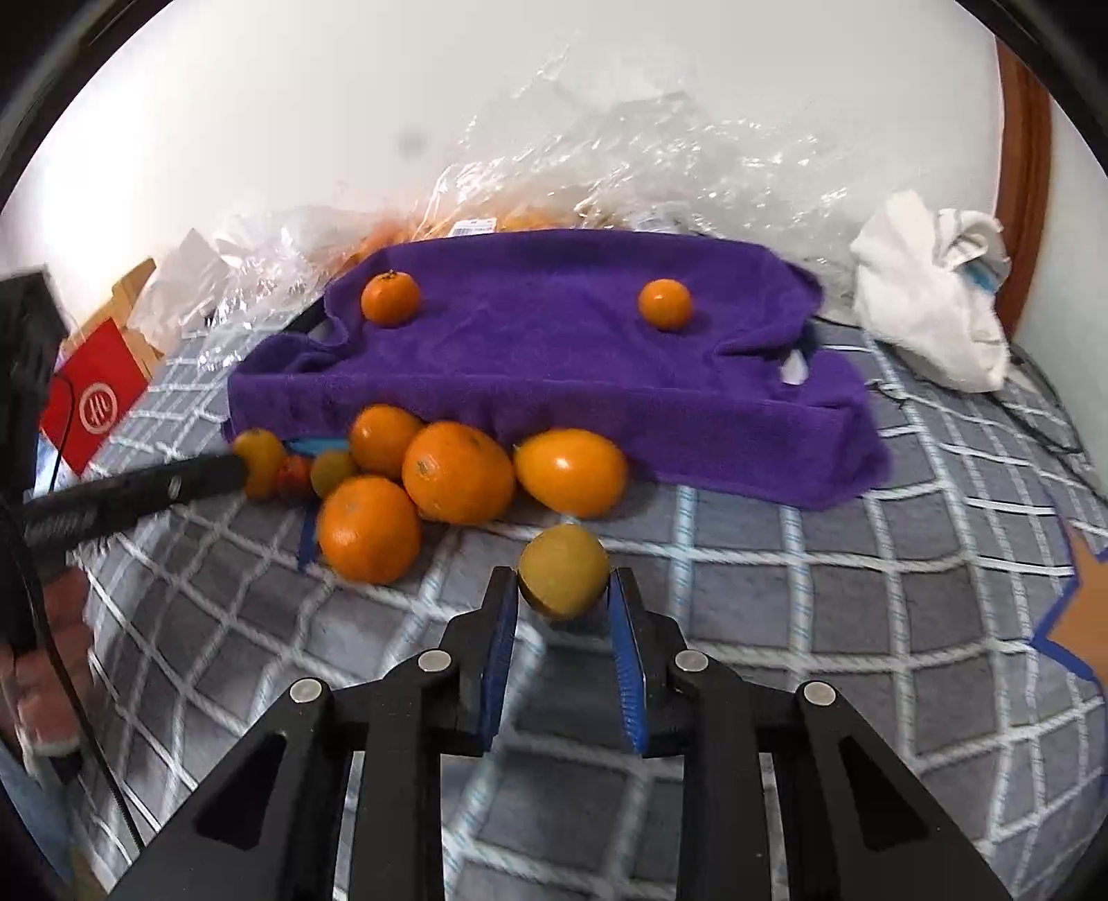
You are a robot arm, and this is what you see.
[request] If the yellowish fruit at (563,567) and the small orange at (367,527) swapped places, which one would move leftward in the picture, the yellowish fruit at (563,567) or the small orange at (367,527)?
[reply] the yellowish fruit
[request] If the yellowish fruit at (563,567) is to end up where the small orange at (367,527) is now, must it go right or left in the camera view?
[reply] left
